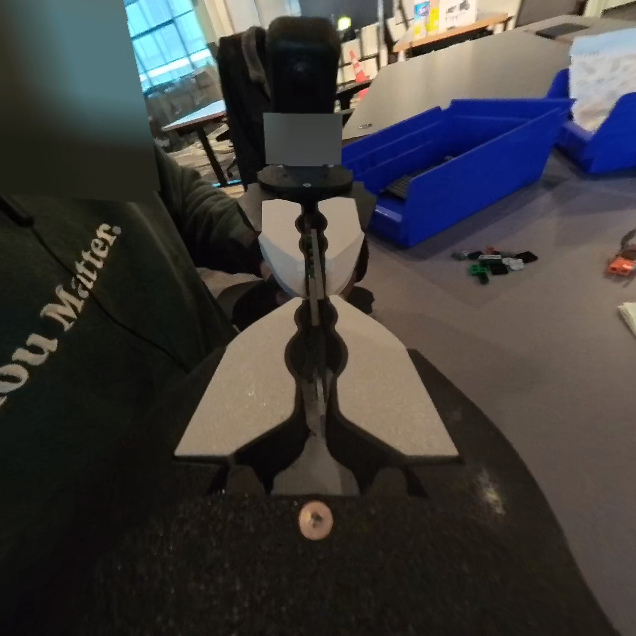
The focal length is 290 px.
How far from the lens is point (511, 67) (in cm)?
84.8

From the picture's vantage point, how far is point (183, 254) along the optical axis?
0.874 feet

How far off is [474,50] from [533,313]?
4.736 feet

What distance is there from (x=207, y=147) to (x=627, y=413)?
3487 mm

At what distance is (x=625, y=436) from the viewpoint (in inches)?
7.80

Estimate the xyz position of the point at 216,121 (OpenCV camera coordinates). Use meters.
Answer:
(-1.132, -2.187, 3.193)

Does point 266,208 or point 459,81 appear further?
point 459,81

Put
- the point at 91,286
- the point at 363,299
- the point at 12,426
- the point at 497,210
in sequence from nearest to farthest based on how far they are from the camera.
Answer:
the point at 12,426 < the point at 91,286 < the point at 363,299 < the point at 497,210

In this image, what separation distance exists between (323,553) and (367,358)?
0.054m

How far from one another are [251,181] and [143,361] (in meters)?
1.196

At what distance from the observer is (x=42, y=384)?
0.438 ft

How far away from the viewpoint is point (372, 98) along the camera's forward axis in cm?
94.5

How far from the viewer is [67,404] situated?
141mm

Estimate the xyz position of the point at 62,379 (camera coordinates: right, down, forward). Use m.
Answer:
(-0.127, 0.031, 0.141)

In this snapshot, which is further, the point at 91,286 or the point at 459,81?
the point at 459,81

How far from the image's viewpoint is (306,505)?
0.168ft

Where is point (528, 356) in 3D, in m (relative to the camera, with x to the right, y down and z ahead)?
(0.188, 0.034, 0.256)

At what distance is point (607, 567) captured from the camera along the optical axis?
0.517 ft

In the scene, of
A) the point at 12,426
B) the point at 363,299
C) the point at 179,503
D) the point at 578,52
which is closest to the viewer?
the point at 179,503

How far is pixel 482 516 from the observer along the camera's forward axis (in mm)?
53

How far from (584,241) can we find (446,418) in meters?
0.409

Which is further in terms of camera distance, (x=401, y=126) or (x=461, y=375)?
(x=401, y=126)
